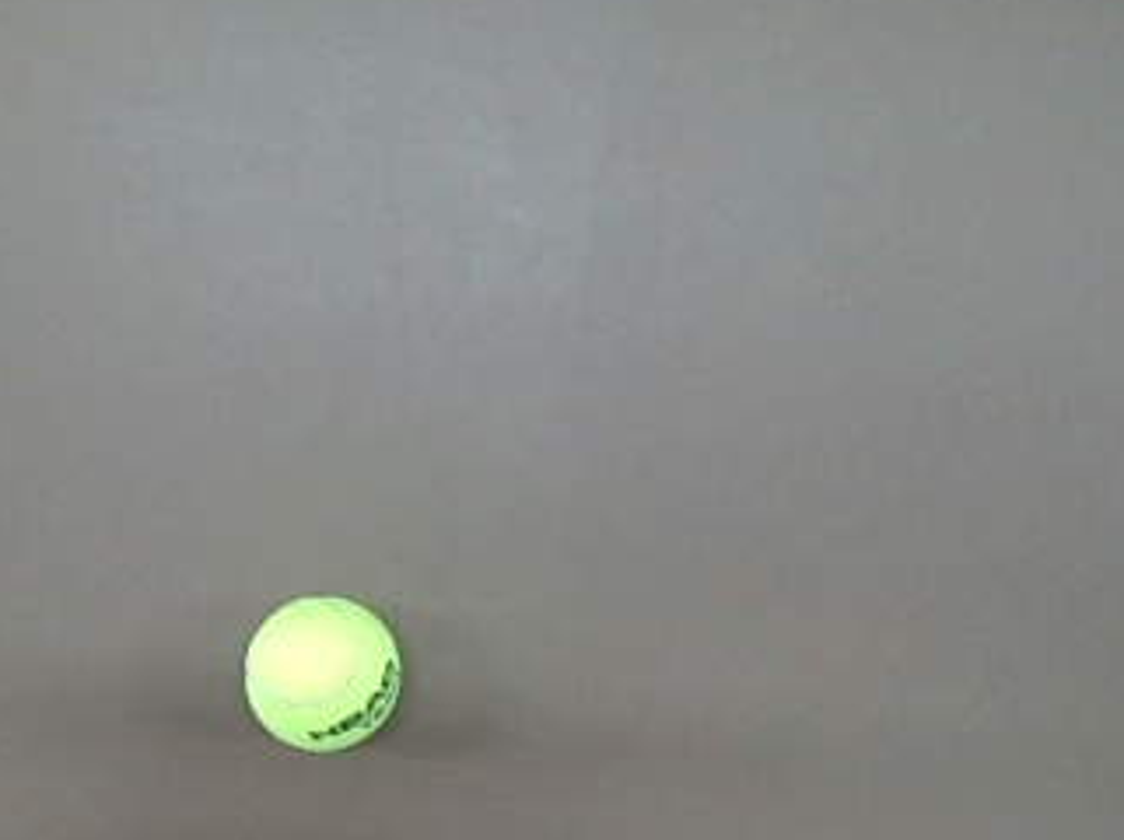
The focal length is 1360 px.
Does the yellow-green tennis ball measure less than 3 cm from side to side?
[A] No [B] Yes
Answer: A
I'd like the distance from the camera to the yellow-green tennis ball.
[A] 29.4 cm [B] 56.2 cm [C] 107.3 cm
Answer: B
